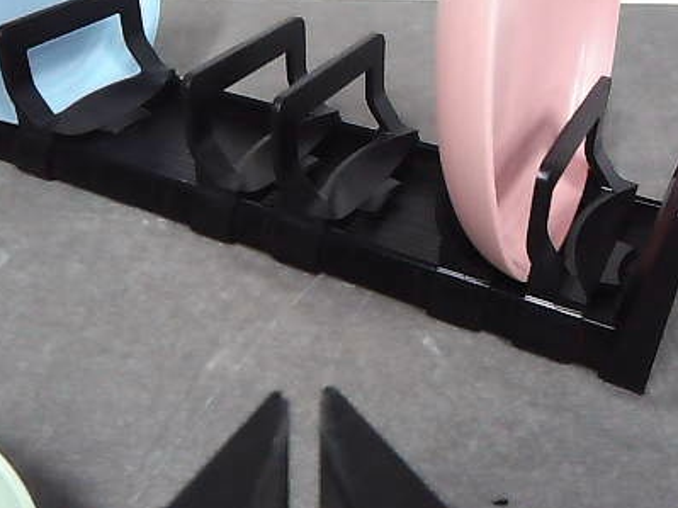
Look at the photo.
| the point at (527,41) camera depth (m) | 0.360 |
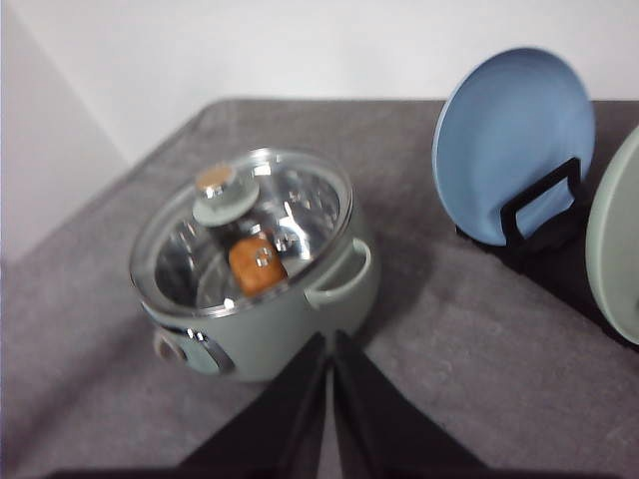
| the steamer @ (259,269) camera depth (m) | 0.467 |
